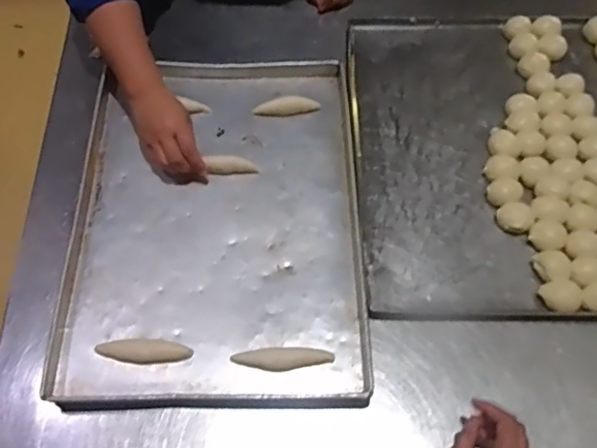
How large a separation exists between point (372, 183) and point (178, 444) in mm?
427

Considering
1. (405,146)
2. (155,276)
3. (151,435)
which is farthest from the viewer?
(405,146)

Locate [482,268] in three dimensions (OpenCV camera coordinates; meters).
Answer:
(0.238, 0.057, 0.733)

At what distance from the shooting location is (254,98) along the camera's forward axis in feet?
2.902

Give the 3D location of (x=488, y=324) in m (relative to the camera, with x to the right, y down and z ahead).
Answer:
(0.235, 0.124, 0.698)

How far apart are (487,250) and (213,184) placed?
1.268 feet

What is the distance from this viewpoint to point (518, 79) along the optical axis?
89.3 centimetres

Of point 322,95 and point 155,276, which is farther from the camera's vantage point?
point 322,95

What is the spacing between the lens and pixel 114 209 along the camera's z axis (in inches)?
30.24

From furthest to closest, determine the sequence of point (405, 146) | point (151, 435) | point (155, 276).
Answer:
point (405, 146), point (155, 276), point (151, 435)

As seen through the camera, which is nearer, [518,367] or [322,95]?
[518,367]

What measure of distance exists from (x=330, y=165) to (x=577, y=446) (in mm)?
461

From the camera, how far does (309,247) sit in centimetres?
75.1

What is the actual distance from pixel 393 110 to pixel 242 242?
32.0 centimetres

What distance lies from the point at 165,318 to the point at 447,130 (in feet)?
1.621

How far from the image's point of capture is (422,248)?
0.752 meters

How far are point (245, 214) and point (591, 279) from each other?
455 millimetres

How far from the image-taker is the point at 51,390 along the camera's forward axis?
2.091 ft

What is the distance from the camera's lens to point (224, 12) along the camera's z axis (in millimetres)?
983

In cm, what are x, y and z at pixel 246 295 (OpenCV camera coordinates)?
(-6.7, 9.2, 71.6)

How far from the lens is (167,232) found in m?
0.762

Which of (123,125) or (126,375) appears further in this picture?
(123,125)

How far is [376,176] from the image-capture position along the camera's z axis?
806 millimetres
